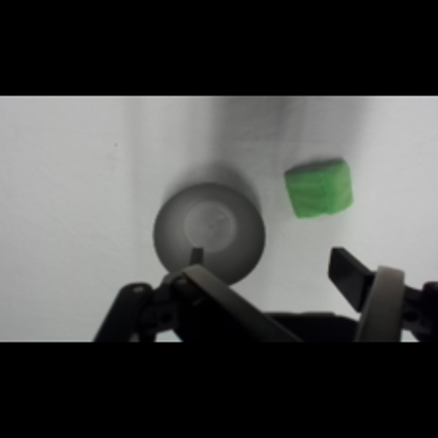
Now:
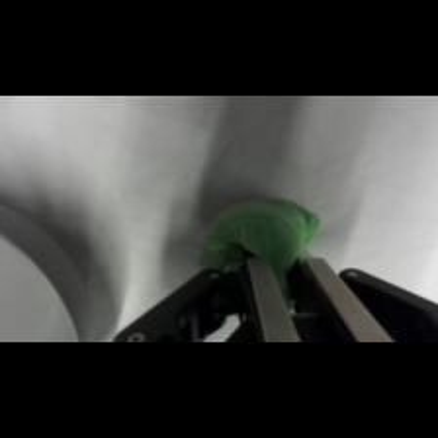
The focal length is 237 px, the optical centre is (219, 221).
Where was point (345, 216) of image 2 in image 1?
[350, 164]
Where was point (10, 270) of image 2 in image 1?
[217, 212]
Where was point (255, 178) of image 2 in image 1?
[305, 157]
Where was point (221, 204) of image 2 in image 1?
[292, 170]
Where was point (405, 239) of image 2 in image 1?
[384, 168]
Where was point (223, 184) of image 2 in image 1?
[292, 162]
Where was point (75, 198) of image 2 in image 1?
[236, 180]
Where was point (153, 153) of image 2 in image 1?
[262, 156]
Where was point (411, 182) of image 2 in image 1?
[381, 141]
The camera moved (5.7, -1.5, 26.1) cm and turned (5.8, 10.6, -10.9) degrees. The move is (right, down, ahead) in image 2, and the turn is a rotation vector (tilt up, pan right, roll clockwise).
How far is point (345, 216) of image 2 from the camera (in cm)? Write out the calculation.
Match in image 1: (350, 164)
Lens distortion: small
With the camera's turn undone = (350, 164) rotated by (-5.8, -10.6, 10.9) degrees = (302, 212)
Parallax in x = 302 - 345 = -43 px
Pixels from centre = 302 - 219 = 83 px
Depth = (focal length × move right - pixels from centre × move ahead) / parallax = (237 × 5.7 - 83 × 26.1) / (-43) = (1350.9 - 2166.3) / (-43) = -815.4 / (-43) = 19.0 cm
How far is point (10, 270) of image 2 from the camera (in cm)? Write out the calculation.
Match in image 1: (217, 212)
Lens distortion: small
With the camera's turn undone = (217, 212) rotated by (-5.8, -10.6, 10.9) degrees = (172, 232)
Parallax in x = 172 - 10 = 162 px
Pixels from centre = 172 - 219 = -47 px
Depth = (focal length × move right - pixels from centre × move ahead) / parallax = (237 × 5.7 - (-47) × 26.1) / 162 = (1350.9 - (-1226.7)) / 162 = 2577.6 / 162 = 15.9 cm
